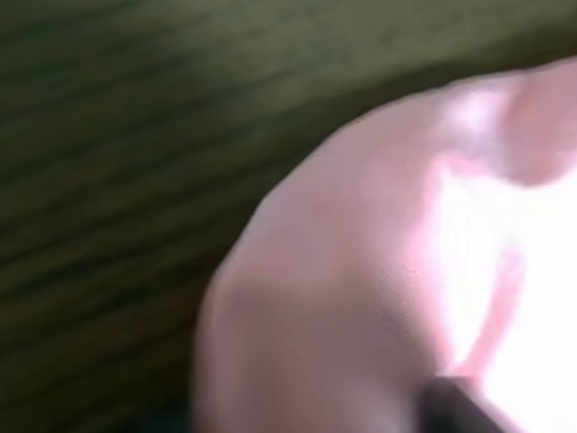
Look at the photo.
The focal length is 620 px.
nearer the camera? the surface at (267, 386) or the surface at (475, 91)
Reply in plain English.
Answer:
The surface at (267, 386).
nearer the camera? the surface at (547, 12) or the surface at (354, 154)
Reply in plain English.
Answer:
The surface at (354, 154).
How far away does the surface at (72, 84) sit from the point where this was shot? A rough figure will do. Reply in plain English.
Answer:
10 centimetres, roughly.
